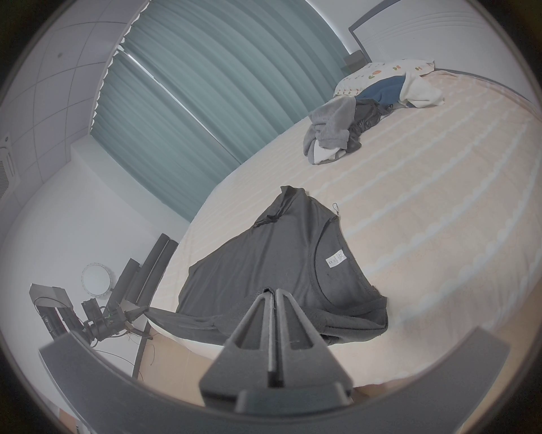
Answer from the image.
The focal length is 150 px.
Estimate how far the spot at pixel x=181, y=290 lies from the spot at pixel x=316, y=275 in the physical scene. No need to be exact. about 0.57 m
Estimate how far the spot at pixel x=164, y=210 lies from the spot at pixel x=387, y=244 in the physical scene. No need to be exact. about 2.81 m
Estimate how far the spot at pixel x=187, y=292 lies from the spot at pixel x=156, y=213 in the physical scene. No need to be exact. about 2.26 m
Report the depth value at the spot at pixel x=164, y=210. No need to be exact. about 2.16 m
